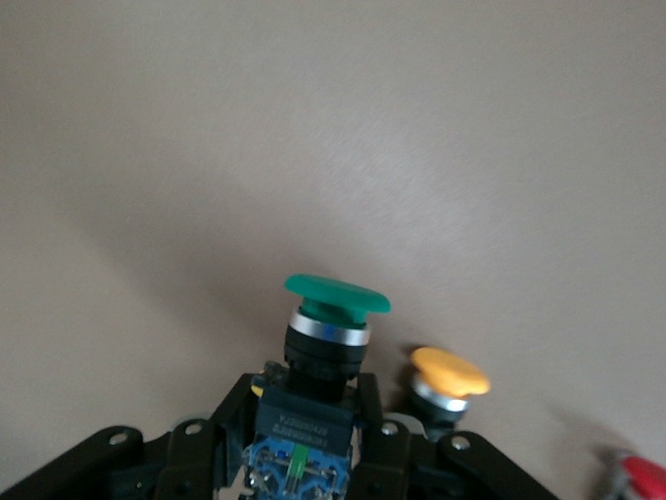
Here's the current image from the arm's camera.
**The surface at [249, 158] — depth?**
around 21.5 centimetres

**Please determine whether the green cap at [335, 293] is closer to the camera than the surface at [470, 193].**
yes

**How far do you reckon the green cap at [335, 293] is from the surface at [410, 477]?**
around 5.9 centimetres

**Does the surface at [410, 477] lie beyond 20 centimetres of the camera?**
no

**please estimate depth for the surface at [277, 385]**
around 13.7 centimetres

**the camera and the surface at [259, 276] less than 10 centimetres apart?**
no

